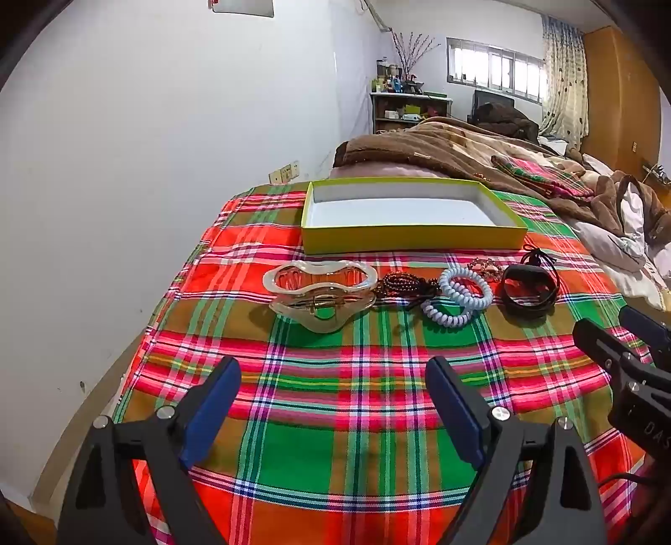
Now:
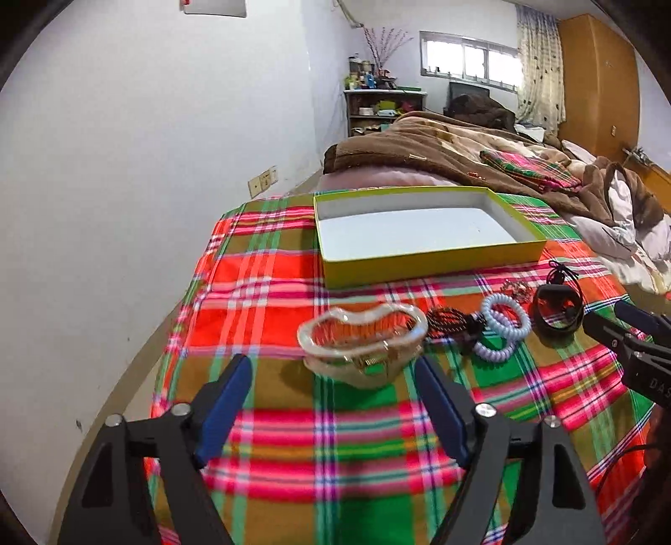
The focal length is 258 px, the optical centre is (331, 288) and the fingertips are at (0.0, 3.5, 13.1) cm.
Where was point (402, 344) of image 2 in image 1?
[347, 291]
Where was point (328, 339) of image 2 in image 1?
[289, 285]
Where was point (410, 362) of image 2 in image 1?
[361, 314]
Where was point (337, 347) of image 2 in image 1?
[292, 289]
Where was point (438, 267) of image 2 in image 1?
[410, 243]
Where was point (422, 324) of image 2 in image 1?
[372, 278]
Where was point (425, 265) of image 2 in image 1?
[397, 239]
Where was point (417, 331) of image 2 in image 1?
[365, 283]
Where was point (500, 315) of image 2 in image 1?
[461, 287]
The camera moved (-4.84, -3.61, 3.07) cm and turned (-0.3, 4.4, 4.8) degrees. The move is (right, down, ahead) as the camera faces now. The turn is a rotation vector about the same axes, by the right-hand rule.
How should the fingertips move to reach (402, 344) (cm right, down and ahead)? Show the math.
In image 1: (347, 291)
Lens distortion: small
Corrected for the turn = (347, 291) rotated by (0.3, -4.4, -4.8) degrees = (327, 289)
Shift in x = 327 − 402 = -75 px
Pixels from centre = 327 − 331 = -4 px
Depth = (focal length × move right − pixels from centre × move ahead) ÷ shift = (258 × (-4.84) − (-4) × 3.07) ÷ (-75) = (-1248.72 − (-12.28)) ÷ (-75) = -1236.44 ÷ (-75) = 16.5 cm
Right of the camera ≈ 4.7 cm
Down from the camera ≈ 3.8 cm
From the fingertips = (right, down, depth) − fingertips = (4.7, 3.8, 16.5) − (0.0, 3.5, 13.1) = (4.7, 0.3, 3.4) cm
Between the fingers? no
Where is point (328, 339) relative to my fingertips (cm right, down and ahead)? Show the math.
In image 1: (289, 285)
Lens distortion: small
Corrected for the turn = (289, 285) rotated by (0.3, -4.4, -4.8) degrees = (268, 288)
Shift in x = 268 − 328 = -60 px
Pixels from centre = 268 − 331 = -63 px
Depth = (focal length × move right − pixels from centre × move ahead) ÷ shift = (258 × (-4.84) − (-63) × 3.07) ÷ (-60) = (-1248.72 − (-193.41)) ÷ (-60) = -1055.31 ÷ (-60) = 17.6 cm
Right of the camera = (x − centre x) × depth ÷ focal length = (328 − 331) × 17.6 ÷ 258 = -0.2 cm
Down from the camera = (y − centre y) × depth ÷ focal length = (339 − 288) × 17.6 ÷ 258 = 3.5 cm
From the fingertips = (right, down, depth) − fingertips = (-0.2, 3.5, 17.6) − (0.0, 3.5, 13.1) = (-0.2, 0.0, 4.5) cm
Between the fingers? no
